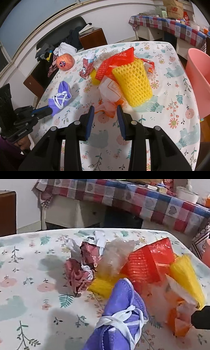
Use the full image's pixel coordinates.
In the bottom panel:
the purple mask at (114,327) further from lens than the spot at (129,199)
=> No
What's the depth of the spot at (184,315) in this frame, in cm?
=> 18.7 centimetres
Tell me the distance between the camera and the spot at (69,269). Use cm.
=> 24.5 centimetres
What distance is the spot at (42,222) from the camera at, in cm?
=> 169.6 centimetres
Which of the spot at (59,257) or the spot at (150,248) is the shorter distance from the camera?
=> The spot at (150,248)
